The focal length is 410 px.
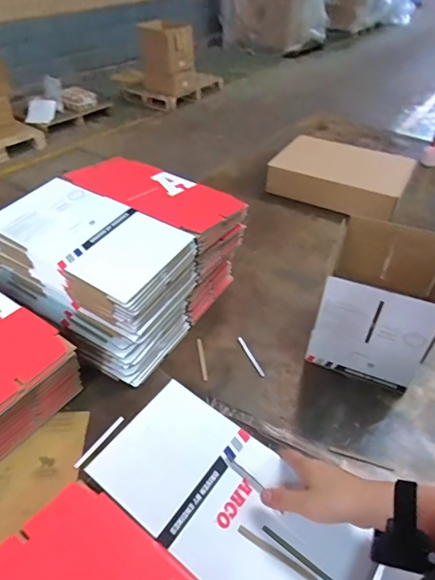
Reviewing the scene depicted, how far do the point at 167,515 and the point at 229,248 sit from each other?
488mm

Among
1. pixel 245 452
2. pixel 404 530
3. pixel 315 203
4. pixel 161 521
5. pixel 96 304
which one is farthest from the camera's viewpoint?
pixel 315 203

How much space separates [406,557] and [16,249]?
2.177 feet

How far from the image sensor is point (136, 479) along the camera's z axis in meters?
0.509

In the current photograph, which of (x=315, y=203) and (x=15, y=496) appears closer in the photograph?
(x=15, y=496)

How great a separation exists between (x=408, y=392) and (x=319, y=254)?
0.396 meters

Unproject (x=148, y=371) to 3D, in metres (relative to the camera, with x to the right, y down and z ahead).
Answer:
(-0.117, 0.139, 0.697)

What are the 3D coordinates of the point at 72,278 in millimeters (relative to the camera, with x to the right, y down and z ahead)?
(-215, -18, 602)

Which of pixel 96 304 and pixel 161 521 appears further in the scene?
pixel 96 304

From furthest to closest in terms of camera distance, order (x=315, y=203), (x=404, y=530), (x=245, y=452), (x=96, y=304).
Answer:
(x=315, y=203)
(x=96, y=304)
(x=245, y=452)
(x=404, y=530)

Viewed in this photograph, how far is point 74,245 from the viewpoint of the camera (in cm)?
64.1

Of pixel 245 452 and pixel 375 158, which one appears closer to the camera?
pixel 245 452

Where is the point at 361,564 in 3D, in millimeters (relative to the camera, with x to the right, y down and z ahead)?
(157, 300, 443)

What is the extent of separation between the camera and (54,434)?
620 mm

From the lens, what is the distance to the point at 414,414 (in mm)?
657

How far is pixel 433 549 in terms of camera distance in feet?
1.297

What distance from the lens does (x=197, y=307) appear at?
796 mm

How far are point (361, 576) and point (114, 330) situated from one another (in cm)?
45.4

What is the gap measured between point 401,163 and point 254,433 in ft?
3.072

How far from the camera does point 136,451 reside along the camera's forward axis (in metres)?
0.534

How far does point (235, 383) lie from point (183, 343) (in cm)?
12.6

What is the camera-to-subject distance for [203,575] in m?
0.439

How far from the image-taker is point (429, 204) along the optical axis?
4.118 feet
